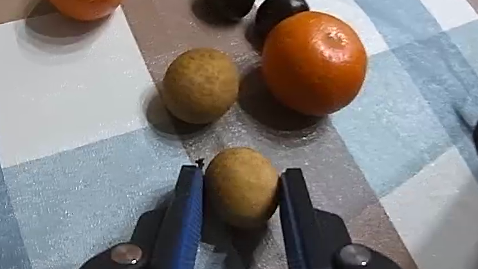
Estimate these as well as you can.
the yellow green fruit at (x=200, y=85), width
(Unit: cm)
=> 2.6
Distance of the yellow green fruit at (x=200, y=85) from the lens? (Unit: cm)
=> 13.2
